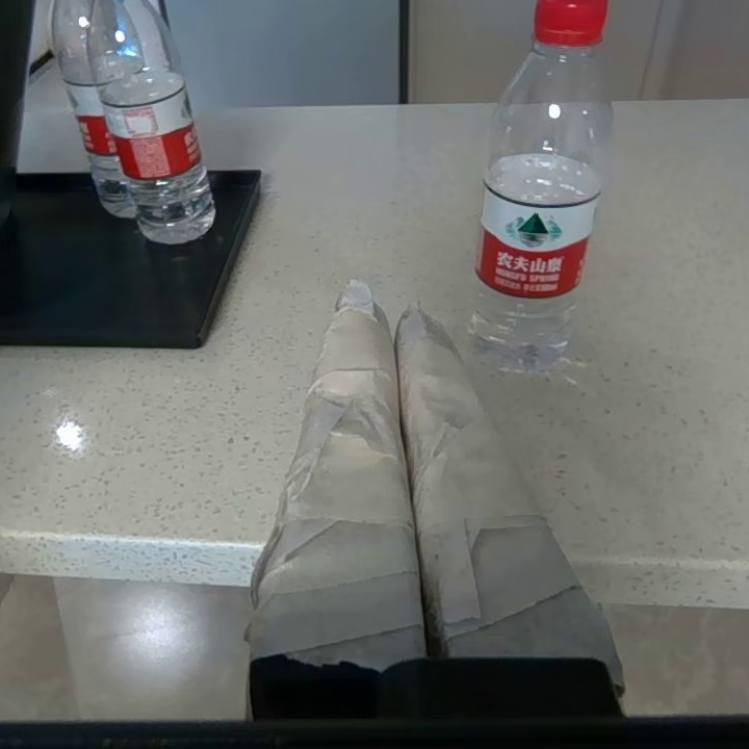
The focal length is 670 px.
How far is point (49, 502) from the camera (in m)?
0.36
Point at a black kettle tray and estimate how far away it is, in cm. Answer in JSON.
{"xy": [74, 284], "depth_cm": 50.9}
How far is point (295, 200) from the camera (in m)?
0.59
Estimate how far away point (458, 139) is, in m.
0.66
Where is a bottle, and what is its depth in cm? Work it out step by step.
Location: (550, 131)
Endpoints: (485, 175), (601, 190)
Span in pixels = sqrt((601 - 485)^2 + (190 - 175)^2) = 117 px
Real span ≈ 5.8 cm
Depth = focal length * real span / span in pixels = 670 * 5.8 / 117 = 33.2 cm
